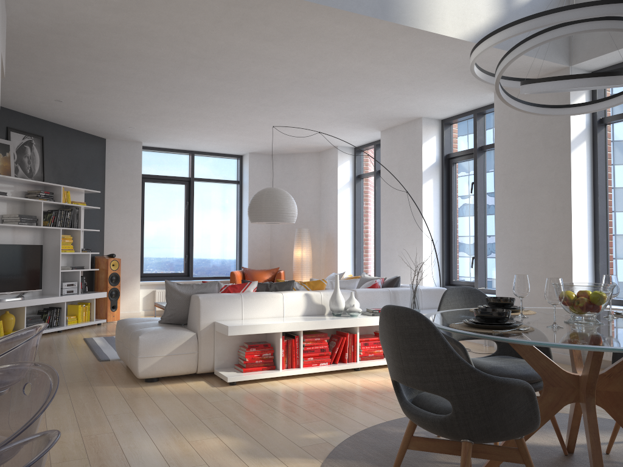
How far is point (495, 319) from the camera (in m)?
2.370
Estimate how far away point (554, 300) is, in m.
2.365
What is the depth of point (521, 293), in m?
2.752
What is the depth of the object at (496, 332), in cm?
240.3
